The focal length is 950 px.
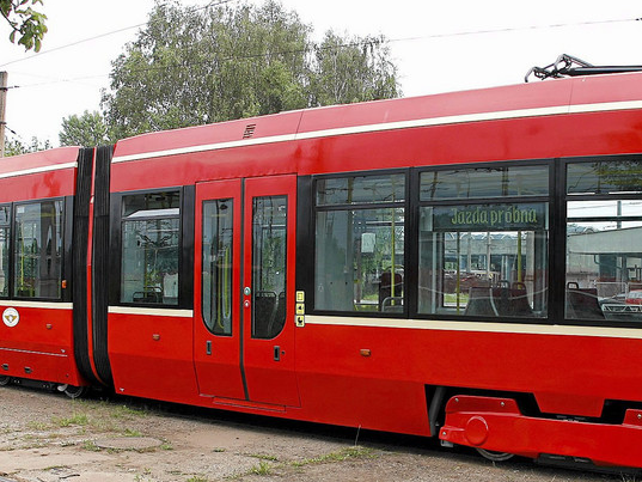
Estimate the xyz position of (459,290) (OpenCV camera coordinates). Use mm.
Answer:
(1198, 422, 8140)

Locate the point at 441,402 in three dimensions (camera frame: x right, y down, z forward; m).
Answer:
(1.08, 1.44, 8.42)

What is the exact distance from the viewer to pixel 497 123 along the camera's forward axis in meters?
8.01

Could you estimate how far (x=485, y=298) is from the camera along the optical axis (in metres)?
7.95

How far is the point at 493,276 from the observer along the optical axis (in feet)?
26.1

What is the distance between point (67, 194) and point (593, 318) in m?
7.71

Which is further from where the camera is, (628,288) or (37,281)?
(37,281)

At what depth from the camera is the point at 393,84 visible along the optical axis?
44.7 meters

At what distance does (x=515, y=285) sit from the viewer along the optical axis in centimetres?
780

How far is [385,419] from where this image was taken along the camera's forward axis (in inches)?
346

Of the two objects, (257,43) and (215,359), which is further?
(257,43)

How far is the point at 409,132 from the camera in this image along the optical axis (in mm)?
8587

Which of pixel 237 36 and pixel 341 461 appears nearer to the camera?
pixel 341 461

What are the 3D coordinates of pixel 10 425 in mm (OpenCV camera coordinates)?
(-3278, 1964, 10609)

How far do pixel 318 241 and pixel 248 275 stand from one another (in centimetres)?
106

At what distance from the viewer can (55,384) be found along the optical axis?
13.4m

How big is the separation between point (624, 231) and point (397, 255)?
2.15 metres

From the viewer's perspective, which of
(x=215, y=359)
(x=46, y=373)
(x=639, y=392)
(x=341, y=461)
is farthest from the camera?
(x=46, y=373)

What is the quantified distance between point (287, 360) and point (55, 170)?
5155mm

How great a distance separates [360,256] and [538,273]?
186 cm

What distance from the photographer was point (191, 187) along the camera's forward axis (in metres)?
10.8

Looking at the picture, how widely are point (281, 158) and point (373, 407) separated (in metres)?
2.67

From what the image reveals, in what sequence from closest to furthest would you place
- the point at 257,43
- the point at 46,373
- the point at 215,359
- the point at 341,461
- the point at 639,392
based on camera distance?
1. the point at 639,392
2. the point at 341,461
3. the point at 215,359
4. the point at 46,373
5. the point at 257,43
